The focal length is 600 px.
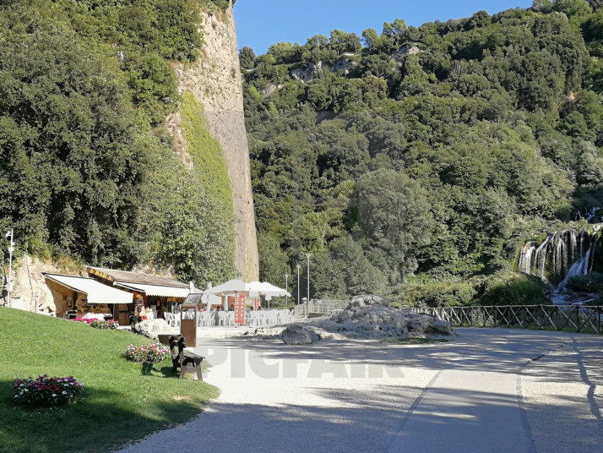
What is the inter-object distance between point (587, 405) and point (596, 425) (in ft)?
4.81

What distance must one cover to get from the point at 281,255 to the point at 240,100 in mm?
21631

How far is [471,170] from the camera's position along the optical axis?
68.0 metres

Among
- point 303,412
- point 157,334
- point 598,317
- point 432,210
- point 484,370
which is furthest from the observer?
point 432,210

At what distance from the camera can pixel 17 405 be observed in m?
7.96

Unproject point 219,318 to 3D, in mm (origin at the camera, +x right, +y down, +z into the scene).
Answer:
(-4877, 5391, 35506)

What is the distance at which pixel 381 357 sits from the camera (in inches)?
644

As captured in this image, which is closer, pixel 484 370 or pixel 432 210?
pixel 484 370

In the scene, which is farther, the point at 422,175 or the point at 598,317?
the point at 422,175

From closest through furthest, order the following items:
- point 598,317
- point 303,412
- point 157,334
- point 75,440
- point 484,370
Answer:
point 75,440
point 303,412
point 484,370
point 157,334
point 598,317

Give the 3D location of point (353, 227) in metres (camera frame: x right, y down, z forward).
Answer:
(6.08, 0.10, 70.09)

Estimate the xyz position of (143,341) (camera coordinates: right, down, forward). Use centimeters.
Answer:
(-437, 316, 1667)

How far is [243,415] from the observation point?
353 inches

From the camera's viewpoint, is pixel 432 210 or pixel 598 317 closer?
pixel 598 317

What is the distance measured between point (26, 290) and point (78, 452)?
22.4m

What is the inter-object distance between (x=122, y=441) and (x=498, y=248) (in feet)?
190

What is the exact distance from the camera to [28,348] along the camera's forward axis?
12.5 m

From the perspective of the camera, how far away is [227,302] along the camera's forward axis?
44644 millimetres

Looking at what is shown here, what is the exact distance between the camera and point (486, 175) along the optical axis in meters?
67.9

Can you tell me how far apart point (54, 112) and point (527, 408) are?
24.6m

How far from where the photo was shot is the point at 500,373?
42.2 feet

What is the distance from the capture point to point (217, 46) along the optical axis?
48442mm

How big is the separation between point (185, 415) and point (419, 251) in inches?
2304
